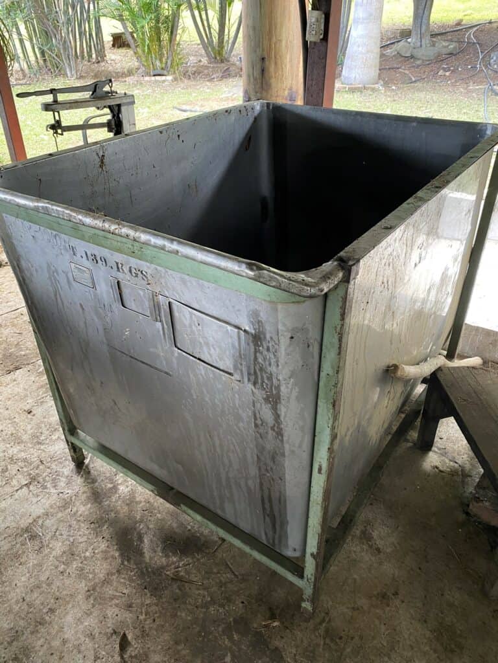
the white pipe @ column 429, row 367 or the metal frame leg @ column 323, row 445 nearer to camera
Of the white pipe @ column 429, row 367 and the metal frame leg @ column 323, row 445, the one in front from the camera's view is the metal frame leg.
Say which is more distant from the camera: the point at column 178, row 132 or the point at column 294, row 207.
Between the point at column 178, row 132 and the point at column 294, row 207, the one lying at greater depth is the point at column 294, row 207.
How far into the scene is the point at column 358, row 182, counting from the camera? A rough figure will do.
The distance between the lens and the point at column 358, row 182 is 308 cm.
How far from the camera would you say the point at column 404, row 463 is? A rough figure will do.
The distance from the camera to the point at column 404, row 463 is 283 cm.
